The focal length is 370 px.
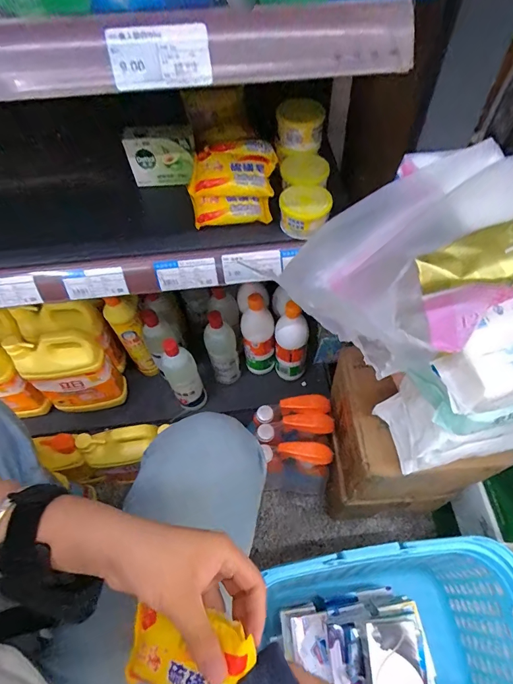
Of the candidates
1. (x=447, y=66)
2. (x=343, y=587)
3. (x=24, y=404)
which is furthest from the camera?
(x=24, y=404)

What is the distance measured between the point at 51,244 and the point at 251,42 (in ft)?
1.76

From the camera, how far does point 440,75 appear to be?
388 mm

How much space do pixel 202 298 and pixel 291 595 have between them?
0.63 m

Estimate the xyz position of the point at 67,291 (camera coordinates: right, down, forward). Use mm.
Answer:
(-254, -61, 533)

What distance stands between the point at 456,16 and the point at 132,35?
0.27m

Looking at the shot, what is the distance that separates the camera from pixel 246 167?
0.52m

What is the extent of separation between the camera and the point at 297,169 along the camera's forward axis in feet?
1.91

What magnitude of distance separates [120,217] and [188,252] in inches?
8.90

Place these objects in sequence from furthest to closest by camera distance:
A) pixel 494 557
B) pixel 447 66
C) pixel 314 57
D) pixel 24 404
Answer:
pixel 24 404, pixel 494 557, pixel 447 66, pixel 314 57

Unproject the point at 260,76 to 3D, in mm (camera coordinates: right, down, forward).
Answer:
(5, -218, 349)

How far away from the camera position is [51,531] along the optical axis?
0.25 meters

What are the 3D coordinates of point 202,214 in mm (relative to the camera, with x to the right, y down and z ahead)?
(-70, -163, 533)

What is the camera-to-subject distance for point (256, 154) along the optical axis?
0.54 m

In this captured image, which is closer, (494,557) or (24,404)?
(494,557)

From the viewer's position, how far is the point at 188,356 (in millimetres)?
726

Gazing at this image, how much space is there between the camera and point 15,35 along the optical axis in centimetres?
34.7

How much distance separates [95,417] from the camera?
0.91m

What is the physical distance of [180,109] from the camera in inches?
21.63

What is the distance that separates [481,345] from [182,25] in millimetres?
356

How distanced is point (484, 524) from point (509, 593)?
0.333ft

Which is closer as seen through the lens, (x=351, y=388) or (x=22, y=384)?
(x=351, y=388)
